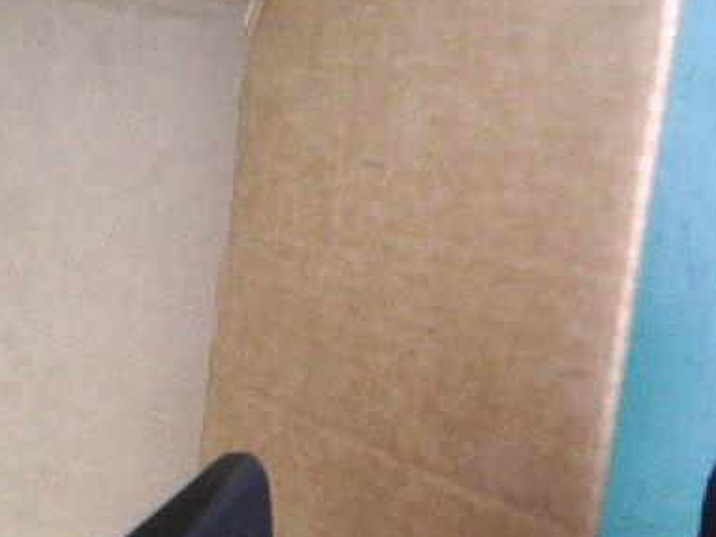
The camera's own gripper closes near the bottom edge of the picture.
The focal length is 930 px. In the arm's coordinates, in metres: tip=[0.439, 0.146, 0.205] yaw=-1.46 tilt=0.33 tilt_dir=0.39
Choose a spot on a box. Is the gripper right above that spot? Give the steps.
Box: at (309, 218)
Spot straight below the gripper: (491, 483)
Error right in the image ≈ -0.039 m
Error up in the image ≈ 0.041 m
Image right, in the arm's axes = (cos(yaw), sin(yaw)) = (cos(-1.46), sin(-1.46)) = (0.111, -0.994)
Image up, in the arm's axes = (-sin(yaw), cos(yaw)) = (0.994, 0.111)
Move = error right × image right + error up × image up = -0.039 × (0.111, -0.994) + 0.041 × (0.994, 0.111) = (0.036, 0.043) m
Goal = tip + move = (0.439, 0.146) + (0.036, 0.043) = (0.475, 0.189) m
Length of the move = √(0.036² + 0.043²) = 0.056 m
Lined up (within 0.02 m)? 0.056 ≥ 0.02, so no
